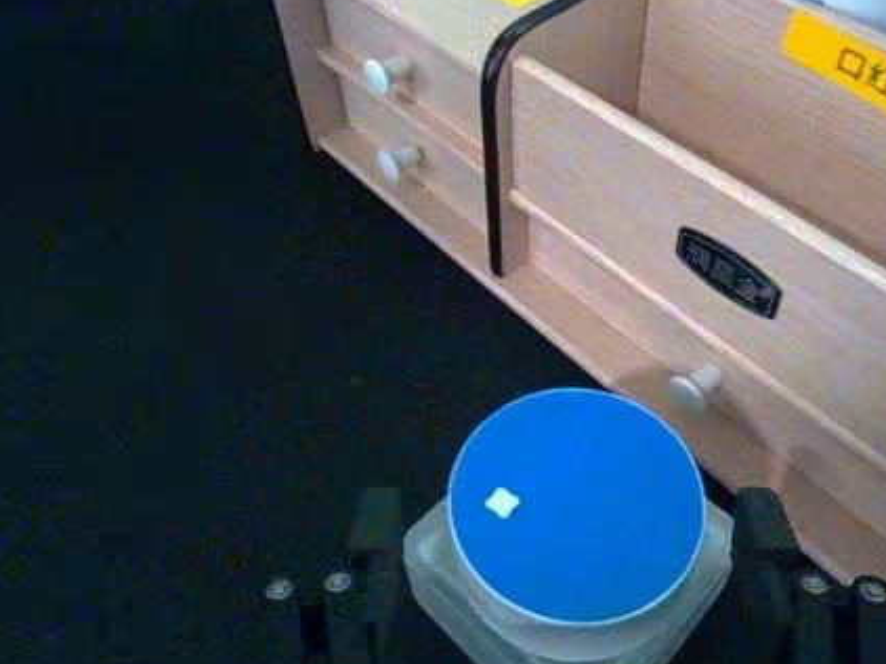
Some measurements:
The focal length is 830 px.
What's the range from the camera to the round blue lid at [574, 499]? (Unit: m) 0.170
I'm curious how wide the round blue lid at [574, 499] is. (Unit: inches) 2.0
